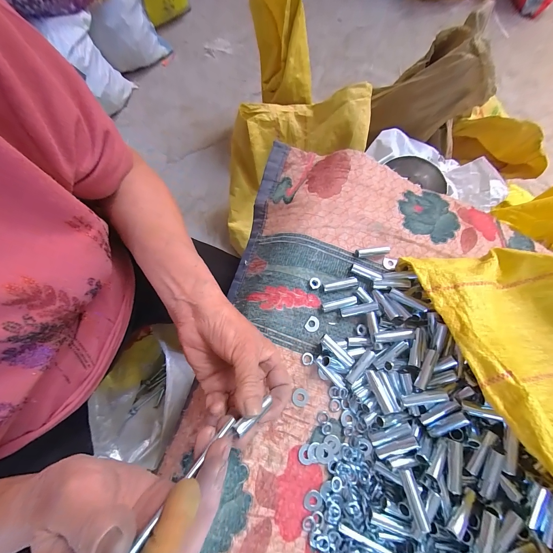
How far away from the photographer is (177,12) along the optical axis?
2.691ft

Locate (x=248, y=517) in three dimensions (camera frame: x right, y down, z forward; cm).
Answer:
(-2.8, 23.6, 25.2)

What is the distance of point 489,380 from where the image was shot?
21.8 centimetres

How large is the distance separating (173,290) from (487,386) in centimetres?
29.6

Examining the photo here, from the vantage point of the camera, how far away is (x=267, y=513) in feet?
0.840

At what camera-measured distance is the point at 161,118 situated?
34.52 inches

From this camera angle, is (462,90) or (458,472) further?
(462,90)

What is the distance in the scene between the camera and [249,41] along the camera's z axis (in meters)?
0.888

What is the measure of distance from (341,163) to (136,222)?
27.8 centimetres

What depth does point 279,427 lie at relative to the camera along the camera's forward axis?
0.910ft

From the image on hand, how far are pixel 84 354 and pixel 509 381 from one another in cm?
41.9

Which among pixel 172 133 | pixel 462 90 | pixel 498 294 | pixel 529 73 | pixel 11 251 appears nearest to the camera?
pixel 11 251

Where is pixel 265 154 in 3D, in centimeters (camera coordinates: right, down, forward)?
(-2.8, -32.1, 67.7)

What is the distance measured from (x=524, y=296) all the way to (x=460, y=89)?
528mm

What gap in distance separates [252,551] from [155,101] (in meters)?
1.124

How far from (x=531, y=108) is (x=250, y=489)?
1665 mm

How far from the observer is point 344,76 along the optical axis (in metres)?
1.001

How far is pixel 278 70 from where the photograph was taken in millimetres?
660

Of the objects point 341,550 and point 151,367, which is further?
point 151,367

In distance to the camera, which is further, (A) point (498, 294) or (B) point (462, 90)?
(B) point (462, 90)

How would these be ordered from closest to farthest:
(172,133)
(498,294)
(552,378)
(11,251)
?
(11,251), (552,378), (498,294), (172,133)

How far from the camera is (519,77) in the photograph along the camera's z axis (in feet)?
3.615

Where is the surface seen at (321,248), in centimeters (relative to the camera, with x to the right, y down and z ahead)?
(5.7, -3.5, 32.7)
